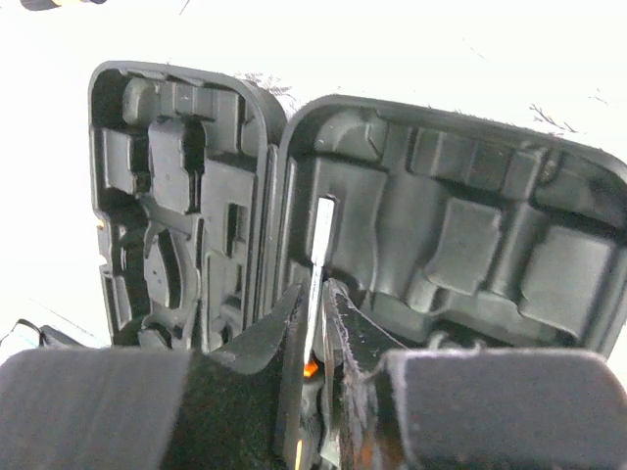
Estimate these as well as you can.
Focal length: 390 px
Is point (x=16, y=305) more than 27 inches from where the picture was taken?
No

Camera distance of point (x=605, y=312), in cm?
~13.4 centimeters

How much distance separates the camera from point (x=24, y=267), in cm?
~44.4 centimeters

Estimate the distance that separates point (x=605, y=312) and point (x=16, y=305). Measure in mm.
~608 millimeters

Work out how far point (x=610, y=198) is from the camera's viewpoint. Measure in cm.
~12.5 centimeters

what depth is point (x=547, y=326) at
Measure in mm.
~147 millimeters

